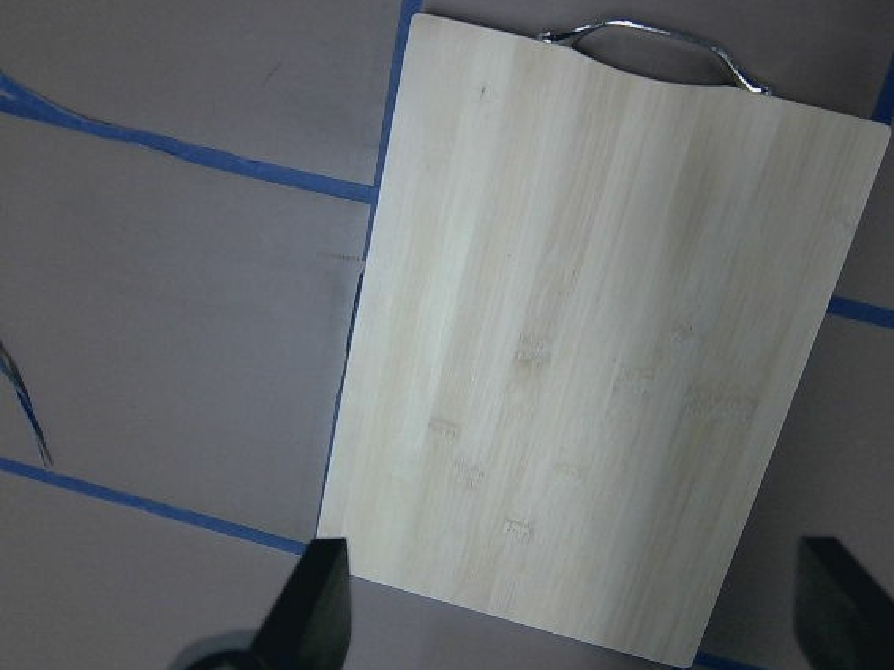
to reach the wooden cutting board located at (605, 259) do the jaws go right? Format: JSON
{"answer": true}
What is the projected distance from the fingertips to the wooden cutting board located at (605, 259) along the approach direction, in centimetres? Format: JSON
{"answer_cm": 23.3}
